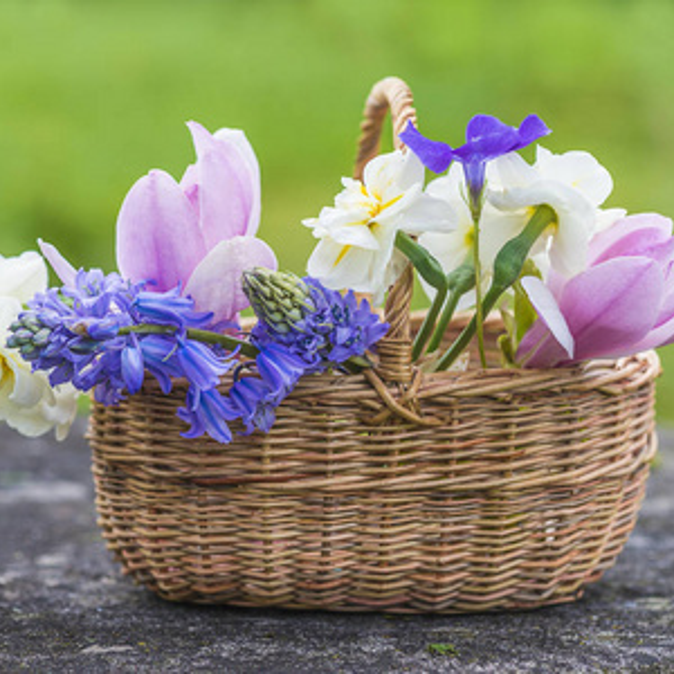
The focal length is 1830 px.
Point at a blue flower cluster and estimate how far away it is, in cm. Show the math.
Position in the image: (165, 347)
Edges: (12, 338), (362, 356)
Span in pixels = sqrt((362 - 12)**2 + (356 - 338)**2) = 350 px
Actual span ~ 10.5 cm
Distance from the camera = focal length * actual span / span in pixels = 1830 * 10.5 / 350 = 54.9 cm
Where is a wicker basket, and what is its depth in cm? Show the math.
Position in the image: (387, 479)
Edges: (99, 511), (652, 452)
Span in pixels = sqrt((652 - 99)**2 + (511 - 452)**2) = 556 px
Actual span ~ 17.9 cm
Distance from the camera = focal length * actual span / span in pixels = 1830 * 17.9 / 556 = 58.9 cm
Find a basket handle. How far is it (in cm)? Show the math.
Position in the image: (403, 286)
Edges: (383, 79), (398, 383)
Span in pixels = sqrt((398 - 383)**2 + (383 - 79)**2) = 304 px
Actual span ~ 9.5 cm
Distance from the camera = focal length * actual span / span in pixels = 1830 * 9.5 / 304 = 57.2 cm
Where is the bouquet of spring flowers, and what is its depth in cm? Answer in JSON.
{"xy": [329, 311], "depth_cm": 55.6}
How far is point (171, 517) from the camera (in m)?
0.60
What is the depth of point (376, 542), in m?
0.59
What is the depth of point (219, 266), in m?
0.56
